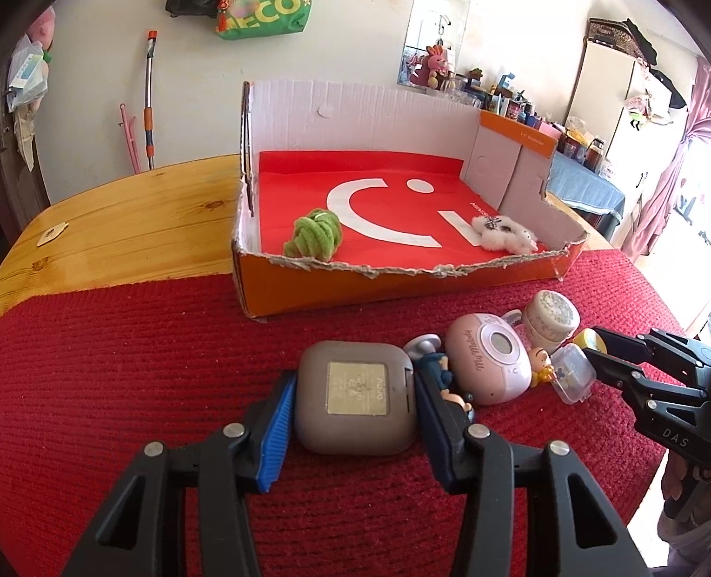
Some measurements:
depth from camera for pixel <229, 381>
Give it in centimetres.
10.9 cm
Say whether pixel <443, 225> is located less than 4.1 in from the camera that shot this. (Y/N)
N
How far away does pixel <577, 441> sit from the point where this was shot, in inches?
4.0 in
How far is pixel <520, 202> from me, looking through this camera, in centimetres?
24.4 cm
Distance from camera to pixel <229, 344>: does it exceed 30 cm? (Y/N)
N
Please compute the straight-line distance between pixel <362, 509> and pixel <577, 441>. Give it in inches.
4.7 in
